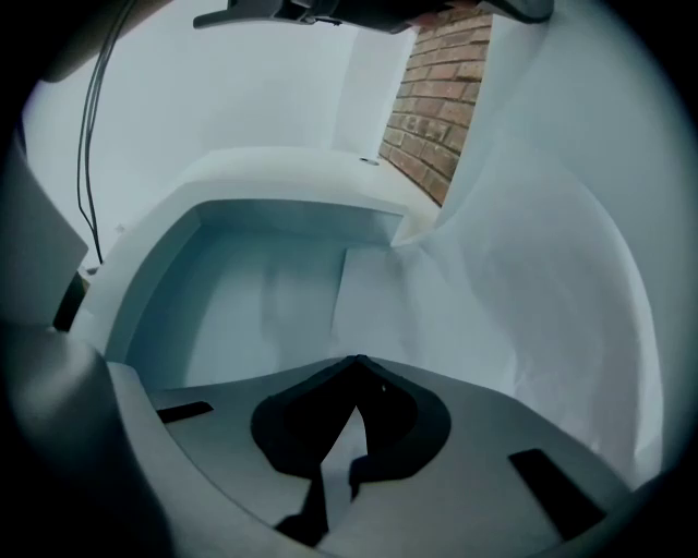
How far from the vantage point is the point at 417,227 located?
0.239m

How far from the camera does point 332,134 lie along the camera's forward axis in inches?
20.12

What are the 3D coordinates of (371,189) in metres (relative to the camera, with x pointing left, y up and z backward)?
(-0.033, 0.174, -0.297)

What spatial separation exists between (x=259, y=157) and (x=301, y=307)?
426 millimetres

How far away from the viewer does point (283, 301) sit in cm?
13.2

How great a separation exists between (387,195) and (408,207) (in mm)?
48

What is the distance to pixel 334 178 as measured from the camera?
0.297 metres

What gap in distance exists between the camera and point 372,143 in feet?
1.805

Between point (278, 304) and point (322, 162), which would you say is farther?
point (322, 162)

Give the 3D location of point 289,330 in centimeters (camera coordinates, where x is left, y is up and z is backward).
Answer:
(5.0, -4.1, -12.0)

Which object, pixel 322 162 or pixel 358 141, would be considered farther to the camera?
pixel 358 141

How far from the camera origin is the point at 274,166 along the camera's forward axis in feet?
0.966

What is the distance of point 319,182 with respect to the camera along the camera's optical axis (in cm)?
26.9

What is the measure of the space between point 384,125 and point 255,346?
0.777 meters

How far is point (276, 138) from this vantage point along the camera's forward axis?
1.589 ft

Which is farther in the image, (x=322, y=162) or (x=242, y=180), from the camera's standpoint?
(x=322, y=162)

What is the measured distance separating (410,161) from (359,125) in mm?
293

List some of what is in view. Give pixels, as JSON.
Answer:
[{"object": "paper", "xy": [524, 282]}]
